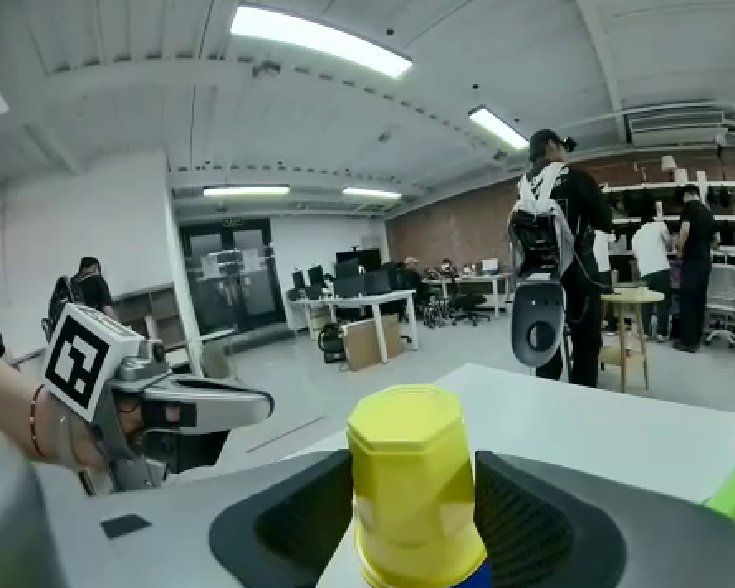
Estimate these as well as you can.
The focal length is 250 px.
the upside-down yellow cup at pixel (x=413, y=487) depth value (cm): 7
